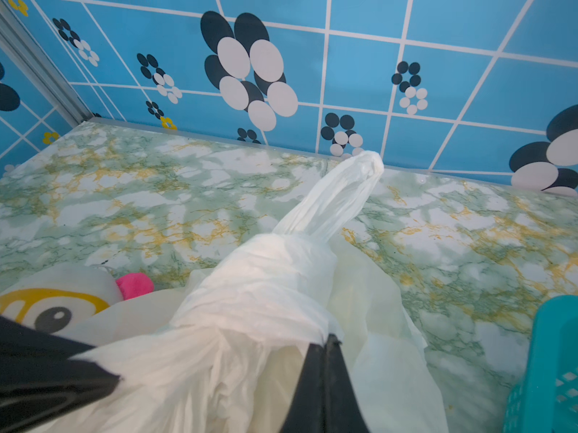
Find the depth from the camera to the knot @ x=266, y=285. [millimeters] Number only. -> 103
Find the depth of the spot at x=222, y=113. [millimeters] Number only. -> 477
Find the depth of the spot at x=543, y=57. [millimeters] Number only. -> 228
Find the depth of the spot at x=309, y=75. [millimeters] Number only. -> 357
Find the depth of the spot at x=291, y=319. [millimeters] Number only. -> 94
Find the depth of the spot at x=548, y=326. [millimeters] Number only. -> 132
